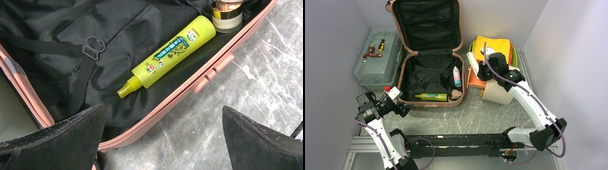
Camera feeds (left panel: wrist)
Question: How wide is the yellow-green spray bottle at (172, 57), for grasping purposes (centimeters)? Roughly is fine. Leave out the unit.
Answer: 4

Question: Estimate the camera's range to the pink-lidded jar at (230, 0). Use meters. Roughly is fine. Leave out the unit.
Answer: 0.35

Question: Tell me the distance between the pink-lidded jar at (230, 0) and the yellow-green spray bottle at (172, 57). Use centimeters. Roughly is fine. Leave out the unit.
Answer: 14

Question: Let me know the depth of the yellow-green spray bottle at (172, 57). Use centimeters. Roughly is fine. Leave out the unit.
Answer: 36

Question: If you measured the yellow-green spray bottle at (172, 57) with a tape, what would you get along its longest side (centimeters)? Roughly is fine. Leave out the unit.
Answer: 21

